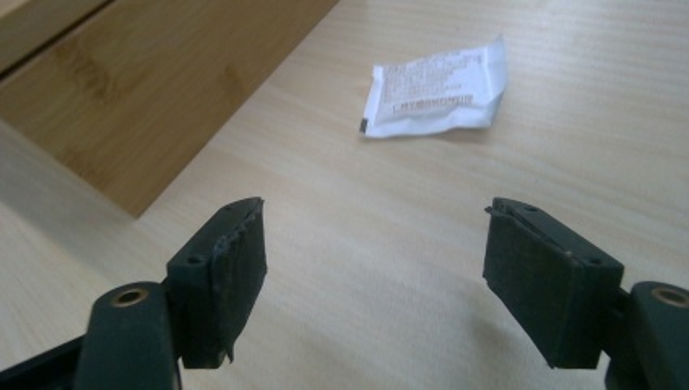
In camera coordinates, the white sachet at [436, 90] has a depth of 16.2 centimetres.
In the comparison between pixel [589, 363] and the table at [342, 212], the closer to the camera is pixel [589, 363].
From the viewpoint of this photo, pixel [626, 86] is 15.9 centimetres away.
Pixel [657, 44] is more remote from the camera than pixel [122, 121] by 2.3 centimetres.
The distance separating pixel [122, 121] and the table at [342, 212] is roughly 10.0 centimetres.
